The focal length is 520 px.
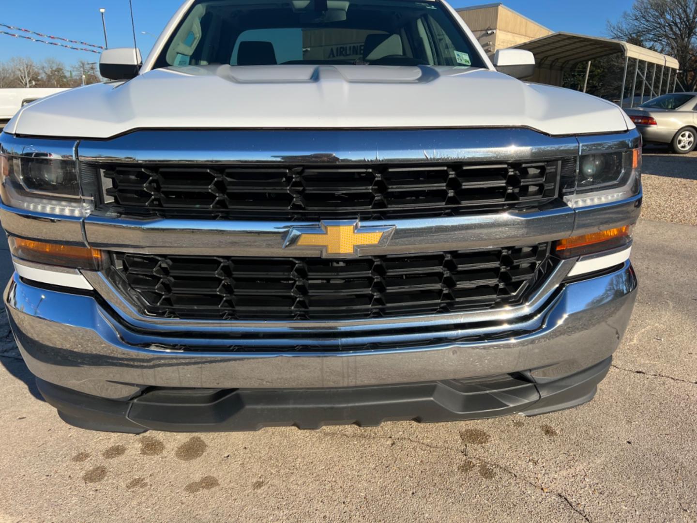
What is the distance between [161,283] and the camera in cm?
173

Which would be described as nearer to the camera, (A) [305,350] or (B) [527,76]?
(A) [305,350]

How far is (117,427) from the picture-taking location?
181cm

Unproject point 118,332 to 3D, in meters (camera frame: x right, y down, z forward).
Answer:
(-0.74, 0.23, 1.68)

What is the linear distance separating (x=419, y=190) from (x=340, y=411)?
78 centimetres

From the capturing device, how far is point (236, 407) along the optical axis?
5.67ft

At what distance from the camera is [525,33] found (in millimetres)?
30109

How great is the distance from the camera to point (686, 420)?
8.00 feet

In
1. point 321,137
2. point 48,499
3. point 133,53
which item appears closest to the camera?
point 321,137

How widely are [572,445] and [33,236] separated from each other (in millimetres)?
2266

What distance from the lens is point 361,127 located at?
5.30 feet

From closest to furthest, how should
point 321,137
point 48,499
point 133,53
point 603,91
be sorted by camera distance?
1. point 321,137
2. point 48,499
3. point 133,53
4. point 603,91

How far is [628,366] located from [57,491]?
2888 millimetres

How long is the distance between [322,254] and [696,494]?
5.62ft

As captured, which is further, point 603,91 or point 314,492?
point 603,91

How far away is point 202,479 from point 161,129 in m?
1.36

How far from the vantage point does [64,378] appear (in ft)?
5.76

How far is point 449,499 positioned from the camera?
1.97m

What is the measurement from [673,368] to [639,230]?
368 centimetres

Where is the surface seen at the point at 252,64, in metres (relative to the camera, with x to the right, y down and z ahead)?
(-0.52, -1.07, 2.82)

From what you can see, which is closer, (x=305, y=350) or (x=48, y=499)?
(x=305, y=350)

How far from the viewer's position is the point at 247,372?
5.43ft

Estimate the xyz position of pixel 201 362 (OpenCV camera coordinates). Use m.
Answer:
(-0.47, 0.32, 1.65)
